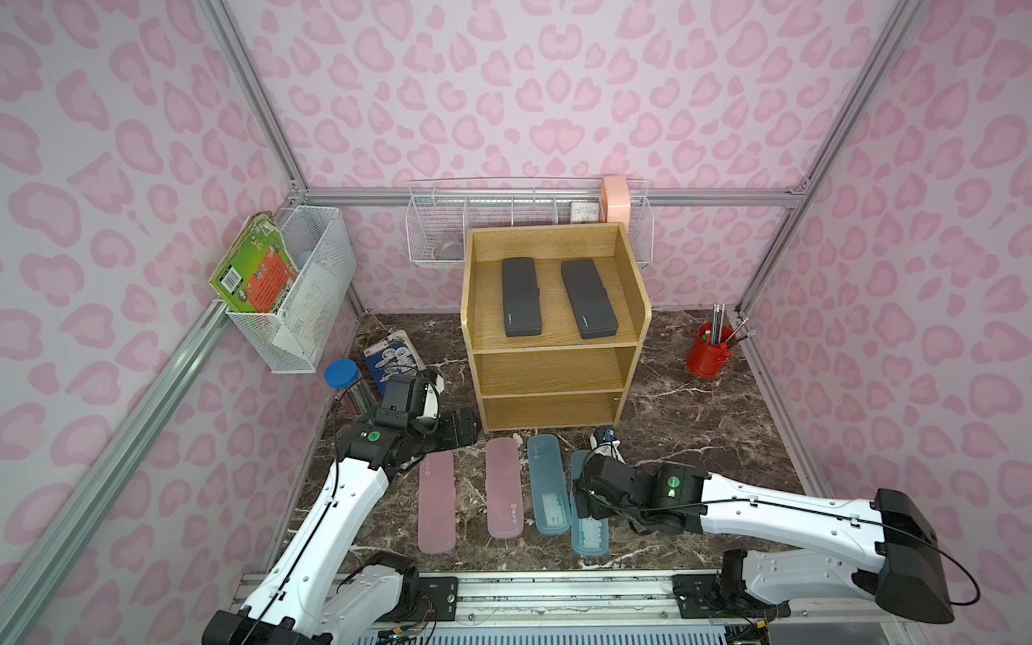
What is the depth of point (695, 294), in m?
1.24
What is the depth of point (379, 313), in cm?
126.9
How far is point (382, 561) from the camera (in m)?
0.66
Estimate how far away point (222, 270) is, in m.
0.66
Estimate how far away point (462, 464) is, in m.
0.93
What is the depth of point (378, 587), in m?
0.59
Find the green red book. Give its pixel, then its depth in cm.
(256, 271), 73.4 cm
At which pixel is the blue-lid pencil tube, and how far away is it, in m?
(354, 396), 0.875 m
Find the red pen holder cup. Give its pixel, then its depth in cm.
(711, 347), 102.3 cm
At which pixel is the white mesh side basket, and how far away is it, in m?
(292, 338), 0.736 m
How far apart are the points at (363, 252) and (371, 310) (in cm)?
22.0
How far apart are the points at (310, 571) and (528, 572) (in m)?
0.48
